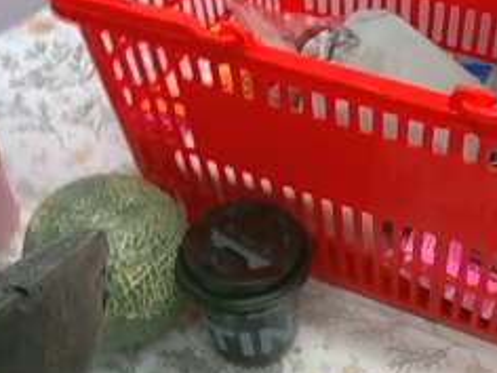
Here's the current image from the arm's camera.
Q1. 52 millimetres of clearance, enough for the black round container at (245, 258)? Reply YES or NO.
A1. NO

